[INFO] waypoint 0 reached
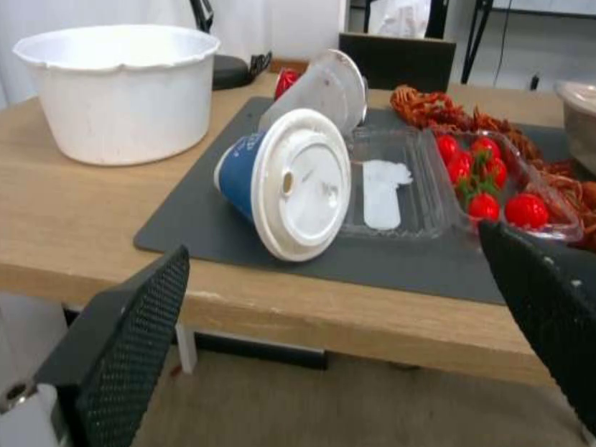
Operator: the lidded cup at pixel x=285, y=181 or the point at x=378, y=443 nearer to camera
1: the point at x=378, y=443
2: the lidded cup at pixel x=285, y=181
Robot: 2
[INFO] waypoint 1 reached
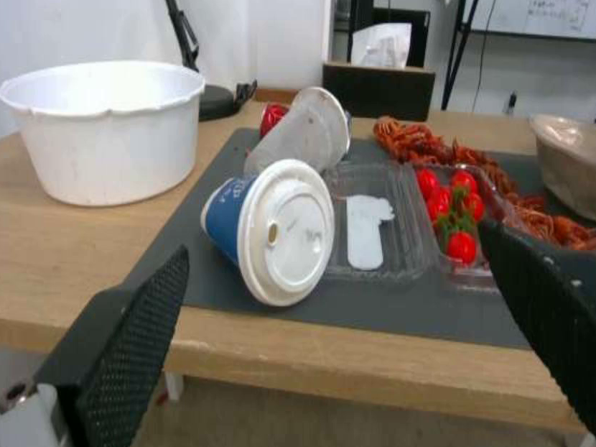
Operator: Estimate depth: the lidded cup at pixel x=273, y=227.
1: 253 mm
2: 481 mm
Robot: 1
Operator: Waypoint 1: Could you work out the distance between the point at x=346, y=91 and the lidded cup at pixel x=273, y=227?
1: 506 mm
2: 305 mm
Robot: 1
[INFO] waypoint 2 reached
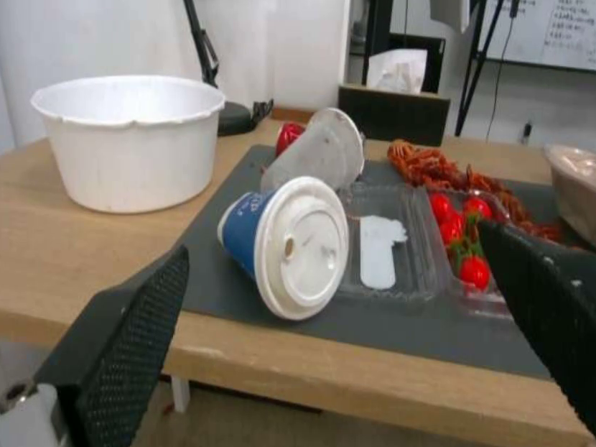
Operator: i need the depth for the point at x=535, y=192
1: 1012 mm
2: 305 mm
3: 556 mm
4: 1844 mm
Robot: 3
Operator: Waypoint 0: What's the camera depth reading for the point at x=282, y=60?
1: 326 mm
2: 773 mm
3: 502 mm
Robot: 2
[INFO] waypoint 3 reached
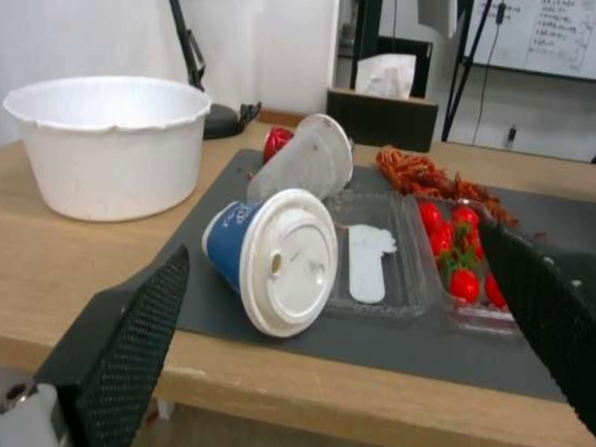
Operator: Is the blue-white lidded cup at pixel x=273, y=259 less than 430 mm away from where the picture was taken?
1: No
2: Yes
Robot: 2
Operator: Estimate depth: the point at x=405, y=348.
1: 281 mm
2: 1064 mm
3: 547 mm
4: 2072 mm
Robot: 1
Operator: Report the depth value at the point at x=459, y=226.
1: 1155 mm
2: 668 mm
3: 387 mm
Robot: 3
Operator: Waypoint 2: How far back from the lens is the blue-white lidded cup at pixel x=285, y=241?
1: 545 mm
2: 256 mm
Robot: 2
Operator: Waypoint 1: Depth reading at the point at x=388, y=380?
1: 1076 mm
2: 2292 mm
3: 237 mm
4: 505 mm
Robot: 3
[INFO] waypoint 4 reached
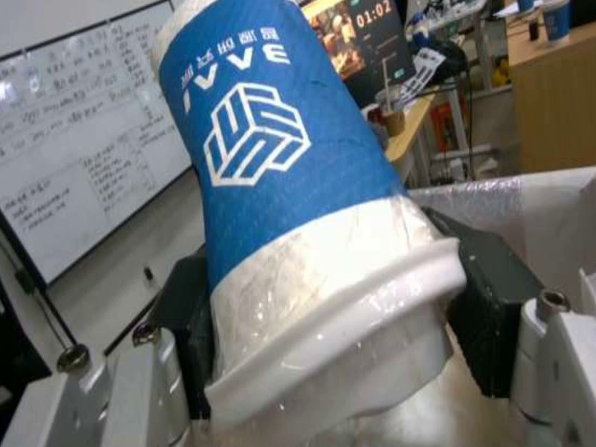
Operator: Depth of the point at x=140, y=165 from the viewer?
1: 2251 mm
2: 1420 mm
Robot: 1
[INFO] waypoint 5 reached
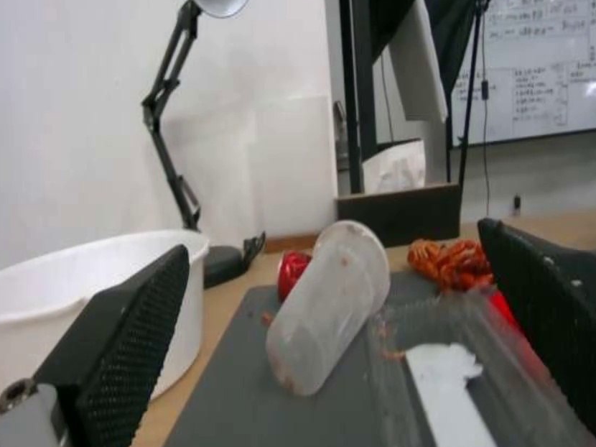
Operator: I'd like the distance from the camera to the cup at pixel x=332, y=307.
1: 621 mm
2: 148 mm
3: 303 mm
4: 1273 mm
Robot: 3
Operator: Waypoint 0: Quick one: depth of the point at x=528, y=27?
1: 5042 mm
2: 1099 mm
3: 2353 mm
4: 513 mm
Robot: 3
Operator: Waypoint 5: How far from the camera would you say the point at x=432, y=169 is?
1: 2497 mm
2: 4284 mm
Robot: 1
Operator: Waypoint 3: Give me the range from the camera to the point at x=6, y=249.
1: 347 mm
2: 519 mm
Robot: 1
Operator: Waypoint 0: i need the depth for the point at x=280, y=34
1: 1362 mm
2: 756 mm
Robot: 2
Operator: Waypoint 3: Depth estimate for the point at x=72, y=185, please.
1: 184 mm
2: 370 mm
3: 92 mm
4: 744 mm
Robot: 2
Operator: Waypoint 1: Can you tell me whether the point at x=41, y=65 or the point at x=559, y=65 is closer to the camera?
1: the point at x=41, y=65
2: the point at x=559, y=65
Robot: 1
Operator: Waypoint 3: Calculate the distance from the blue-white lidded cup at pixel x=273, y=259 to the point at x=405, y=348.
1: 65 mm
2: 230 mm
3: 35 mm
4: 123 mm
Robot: 4
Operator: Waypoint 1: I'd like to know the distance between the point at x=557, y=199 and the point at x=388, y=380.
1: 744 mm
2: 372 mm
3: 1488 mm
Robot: 2
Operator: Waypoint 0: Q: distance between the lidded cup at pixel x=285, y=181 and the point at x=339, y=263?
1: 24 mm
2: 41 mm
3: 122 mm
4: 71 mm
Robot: 4
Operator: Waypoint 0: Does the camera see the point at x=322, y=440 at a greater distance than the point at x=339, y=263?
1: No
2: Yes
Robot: 2
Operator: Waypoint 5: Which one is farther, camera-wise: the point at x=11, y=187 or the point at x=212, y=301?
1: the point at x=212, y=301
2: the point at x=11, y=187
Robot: 2
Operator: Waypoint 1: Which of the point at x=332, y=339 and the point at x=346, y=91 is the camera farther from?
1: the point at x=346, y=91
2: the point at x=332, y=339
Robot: 1
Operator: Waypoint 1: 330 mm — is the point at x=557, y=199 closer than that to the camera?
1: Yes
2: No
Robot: 2
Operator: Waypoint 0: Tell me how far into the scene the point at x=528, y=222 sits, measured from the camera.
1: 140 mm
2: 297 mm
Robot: 2
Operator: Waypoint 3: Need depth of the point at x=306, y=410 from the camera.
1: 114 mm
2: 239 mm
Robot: 2
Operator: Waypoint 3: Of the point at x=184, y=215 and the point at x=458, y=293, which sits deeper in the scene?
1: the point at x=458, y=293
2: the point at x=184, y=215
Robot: 2
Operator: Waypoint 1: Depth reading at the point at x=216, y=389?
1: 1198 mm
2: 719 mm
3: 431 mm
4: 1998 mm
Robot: 1
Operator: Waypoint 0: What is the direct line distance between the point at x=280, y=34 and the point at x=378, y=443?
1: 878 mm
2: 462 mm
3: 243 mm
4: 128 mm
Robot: 1
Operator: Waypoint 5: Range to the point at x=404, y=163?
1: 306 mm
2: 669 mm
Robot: 2
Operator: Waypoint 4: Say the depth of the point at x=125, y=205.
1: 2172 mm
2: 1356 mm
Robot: 1
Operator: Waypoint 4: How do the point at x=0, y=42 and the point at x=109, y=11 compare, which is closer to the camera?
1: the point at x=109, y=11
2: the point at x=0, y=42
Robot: 2
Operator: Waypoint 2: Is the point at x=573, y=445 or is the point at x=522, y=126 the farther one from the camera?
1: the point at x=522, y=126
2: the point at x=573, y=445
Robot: 1
